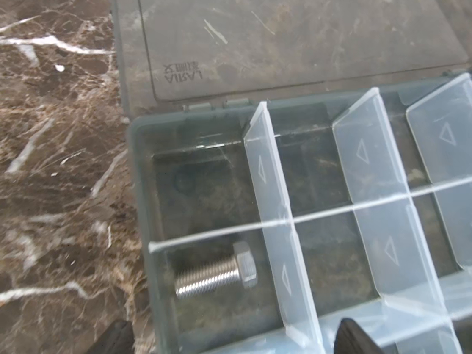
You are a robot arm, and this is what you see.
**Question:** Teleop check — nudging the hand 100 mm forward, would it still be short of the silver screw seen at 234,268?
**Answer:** No.

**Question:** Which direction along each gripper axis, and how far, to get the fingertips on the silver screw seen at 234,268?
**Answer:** Right 1 mm, down 37 mm, forward 68 mm.

